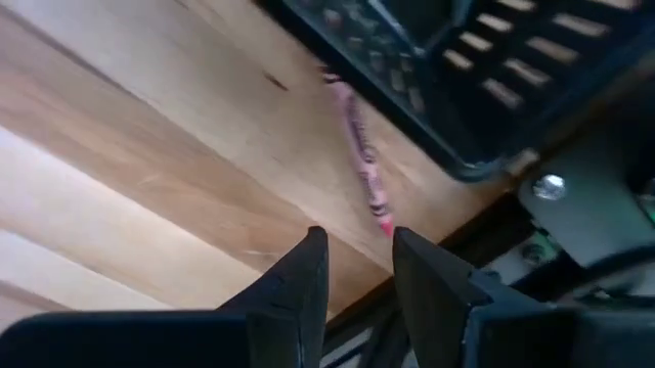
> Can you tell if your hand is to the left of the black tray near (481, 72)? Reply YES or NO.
YES
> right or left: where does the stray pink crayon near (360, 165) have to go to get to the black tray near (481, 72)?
Right
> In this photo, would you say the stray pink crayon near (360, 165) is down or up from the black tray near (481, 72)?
Down
